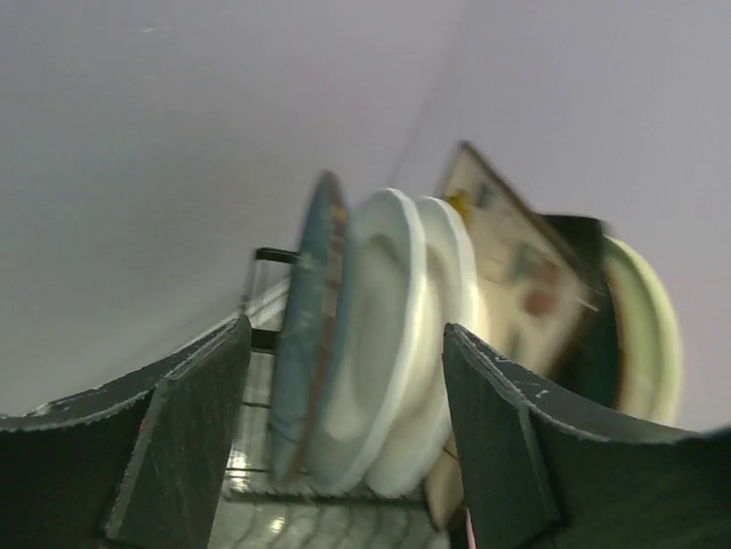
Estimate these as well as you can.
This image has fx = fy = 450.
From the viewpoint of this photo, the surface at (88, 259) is 0.367 m away.
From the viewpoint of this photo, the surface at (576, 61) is 0.502 m away.
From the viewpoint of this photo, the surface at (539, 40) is 0.516 m away.
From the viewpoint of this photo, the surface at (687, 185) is 0.489 m away.
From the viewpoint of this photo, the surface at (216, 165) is 0.403 m away.
